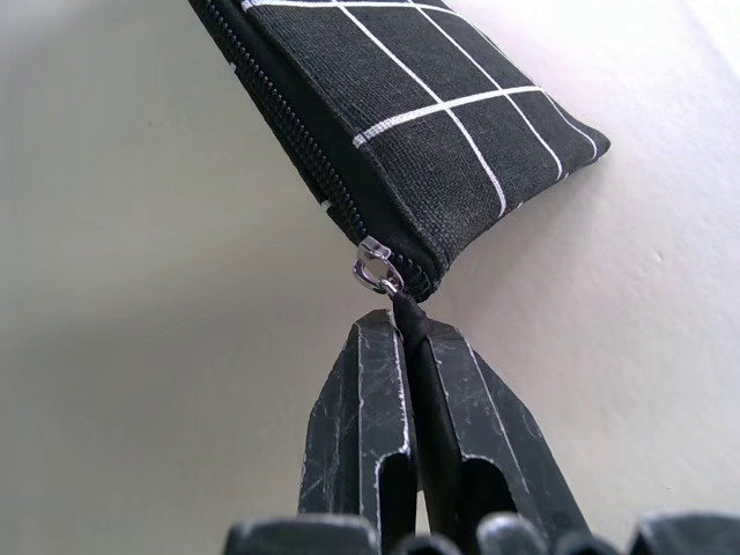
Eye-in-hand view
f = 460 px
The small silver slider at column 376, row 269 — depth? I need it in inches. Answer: about 3.7 inches
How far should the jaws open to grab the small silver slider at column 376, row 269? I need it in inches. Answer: about 0.5 inches
